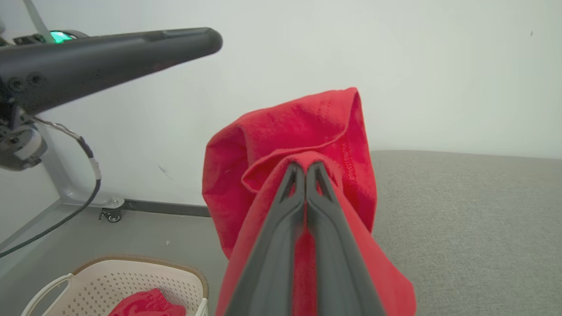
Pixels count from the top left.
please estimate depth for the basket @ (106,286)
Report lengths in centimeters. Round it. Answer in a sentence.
The distance from the camera to the basket @ (106,286) is 53 centimeters.
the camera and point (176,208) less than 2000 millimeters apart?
Yes.
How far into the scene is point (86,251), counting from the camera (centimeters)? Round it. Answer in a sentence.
The estimated depth of point (86,251) from the camera is 70 centimeters.
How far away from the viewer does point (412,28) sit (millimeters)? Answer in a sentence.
From where the picture was taken, point (412,28) is about 443 millimeters away.
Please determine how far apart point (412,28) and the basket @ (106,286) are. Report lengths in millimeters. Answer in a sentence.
The distance of point (412,28) from the basket @ (106,286) is about 827 millimeters.
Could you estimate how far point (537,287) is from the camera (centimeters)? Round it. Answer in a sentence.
Looking through the camera, point (537,287) is about 22 centimeters away.
